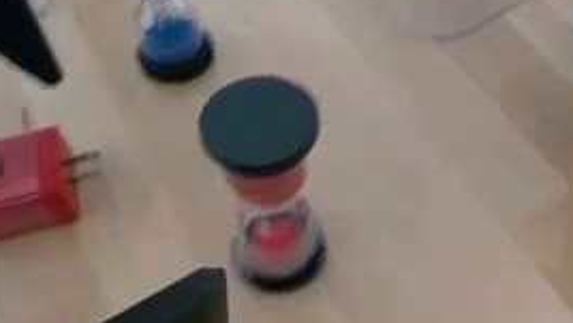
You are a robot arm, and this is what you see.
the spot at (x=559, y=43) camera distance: 41.8 cm
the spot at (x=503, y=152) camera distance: 37.3 cm
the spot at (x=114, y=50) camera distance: 44.6 cm
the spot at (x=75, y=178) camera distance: 38.7 cm
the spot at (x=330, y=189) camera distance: 37.0 cm
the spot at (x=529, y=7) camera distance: 43.9 cm
